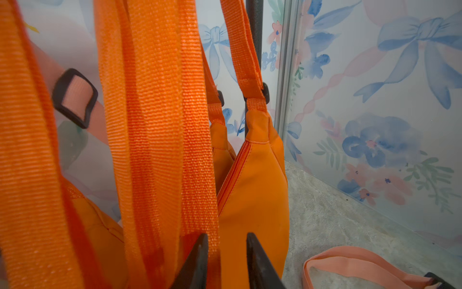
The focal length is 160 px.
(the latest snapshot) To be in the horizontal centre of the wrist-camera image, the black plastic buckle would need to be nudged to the right.
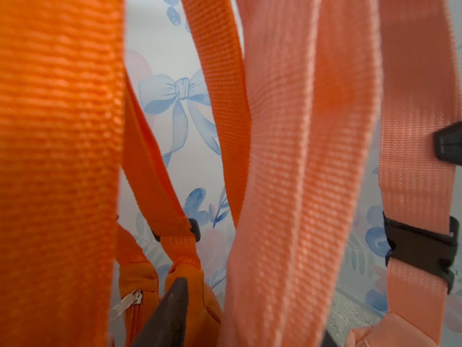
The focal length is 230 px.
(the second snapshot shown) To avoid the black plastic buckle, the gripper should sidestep left.
